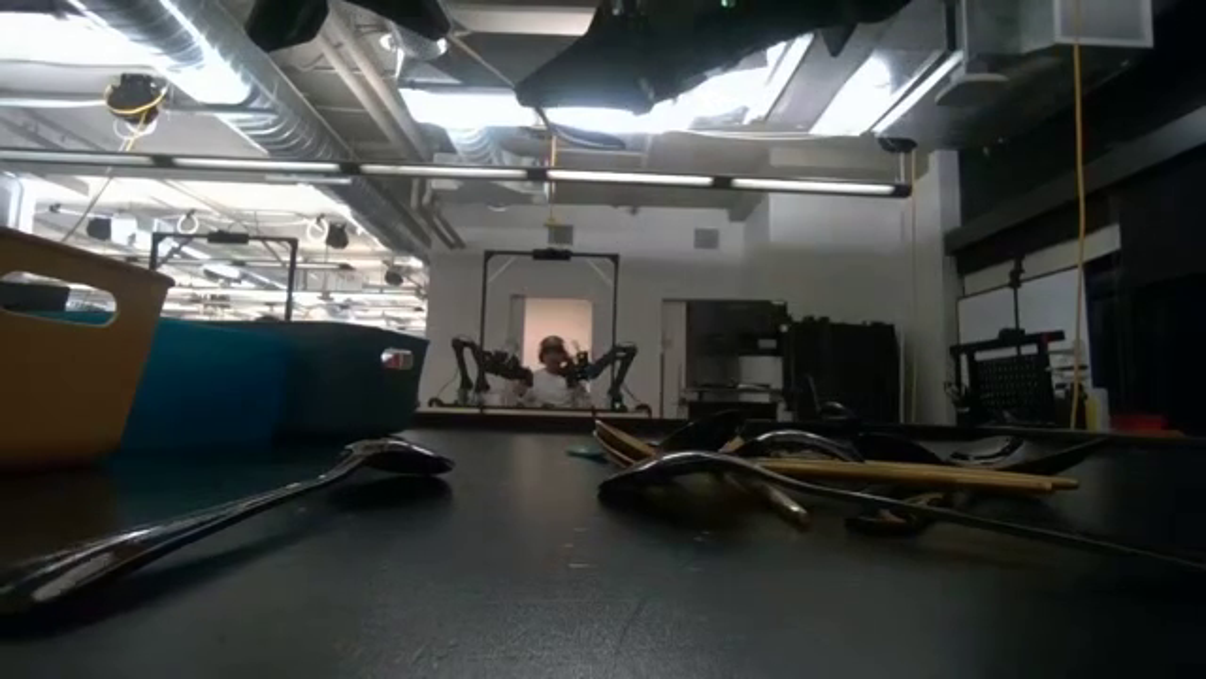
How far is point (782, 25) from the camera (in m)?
0.382
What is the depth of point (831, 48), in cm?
40.2
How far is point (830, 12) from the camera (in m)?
0.386
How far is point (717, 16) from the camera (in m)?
0.370
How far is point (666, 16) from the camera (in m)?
0.307
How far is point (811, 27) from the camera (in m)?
0.394
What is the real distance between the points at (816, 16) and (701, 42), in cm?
7.7
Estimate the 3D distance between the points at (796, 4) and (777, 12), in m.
0.012
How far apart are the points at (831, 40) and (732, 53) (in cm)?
6.8
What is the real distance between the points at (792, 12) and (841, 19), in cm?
3.1
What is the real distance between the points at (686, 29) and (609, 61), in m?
0.087
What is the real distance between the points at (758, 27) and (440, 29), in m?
0.198
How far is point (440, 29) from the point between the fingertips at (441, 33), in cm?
0.7
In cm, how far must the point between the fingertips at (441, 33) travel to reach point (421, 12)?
1.8
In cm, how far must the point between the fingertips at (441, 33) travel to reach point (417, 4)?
2.2
